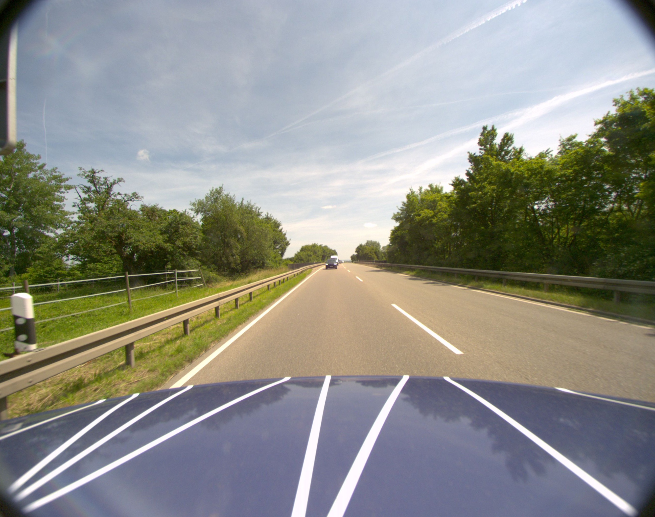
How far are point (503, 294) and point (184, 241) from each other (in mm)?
20970

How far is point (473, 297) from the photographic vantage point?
8996 mm

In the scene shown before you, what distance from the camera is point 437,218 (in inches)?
961

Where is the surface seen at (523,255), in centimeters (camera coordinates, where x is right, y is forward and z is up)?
(1080, 1278, 30)

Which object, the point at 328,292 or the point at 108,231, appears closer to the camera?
the point at 328,292

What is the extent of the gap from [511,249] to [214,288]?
64.9 feet

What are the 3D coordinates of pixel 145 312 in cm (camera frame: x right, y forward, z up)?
(-777, 977, -216)

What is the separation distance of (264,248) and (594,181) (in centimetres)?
2297

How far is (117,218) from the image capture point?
12.7m

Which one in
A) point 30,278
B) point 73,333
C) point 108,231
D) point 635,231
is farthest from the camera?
point 30,278

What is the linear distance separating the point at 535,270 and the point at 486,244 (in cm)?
368

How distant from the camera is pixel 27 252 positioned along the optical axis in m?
22.2

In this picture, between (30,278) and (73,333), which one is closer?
(73,333)

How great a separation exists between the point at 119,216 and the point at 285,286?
9935 mm

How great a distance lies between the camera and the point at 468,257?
57.0 ft

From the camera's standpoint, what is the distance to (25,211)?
21.4 m

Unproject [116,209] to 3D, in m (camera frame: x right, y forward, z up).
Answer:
(-11.65, 12.64, 2.86)

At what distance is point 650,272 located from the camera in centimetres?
709

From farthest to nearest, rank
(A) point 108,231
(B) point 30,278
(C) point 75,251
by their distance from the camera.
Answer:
(B) point 30,278, (A) point 108,231, (C) point 75,251

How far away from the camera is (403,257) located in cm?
3351

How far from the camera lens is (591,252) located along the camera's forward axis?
35.1 feet

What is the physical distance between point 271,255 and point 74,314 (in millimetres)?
18169

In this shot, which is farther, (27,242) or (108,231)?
(27,242)
